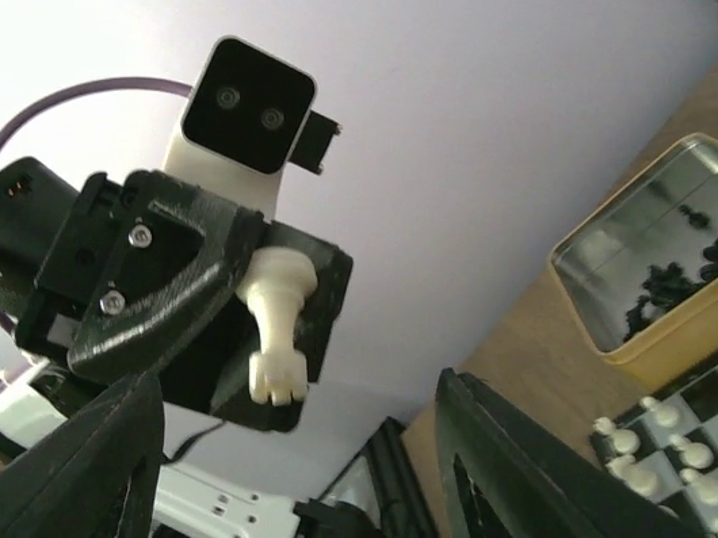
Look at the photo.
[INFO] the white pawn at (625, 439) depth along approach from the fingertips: 0.211 meters
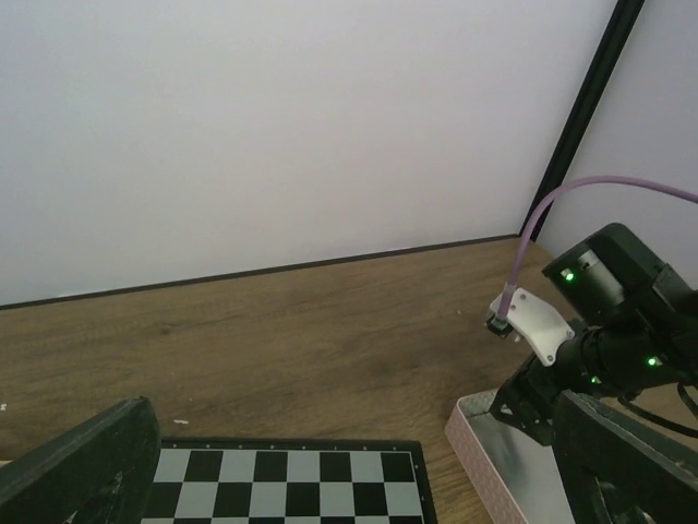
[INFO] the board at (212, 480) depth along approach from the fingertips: 0.202 meters
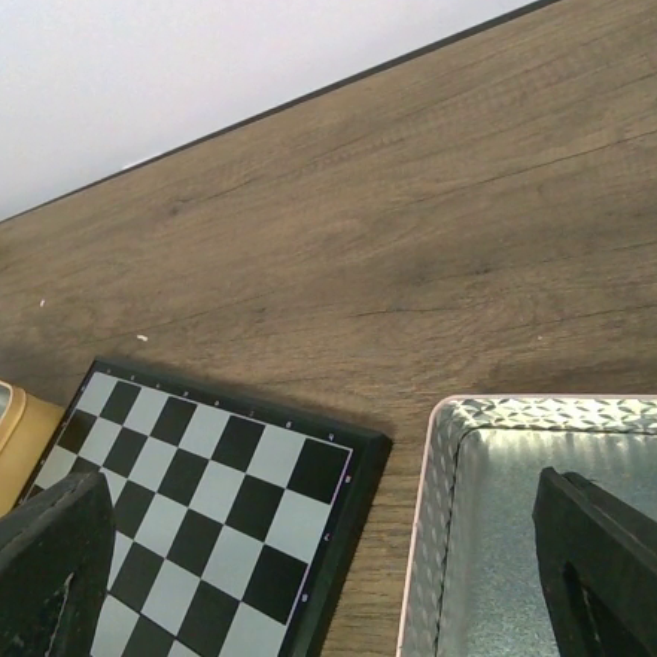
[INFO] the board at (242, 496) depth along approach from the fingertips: 0.192 meters
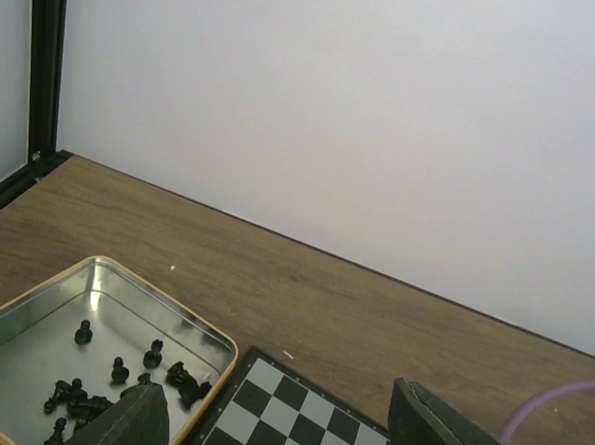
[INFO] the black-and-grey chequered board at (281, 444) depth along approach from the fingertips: 0.203 meters
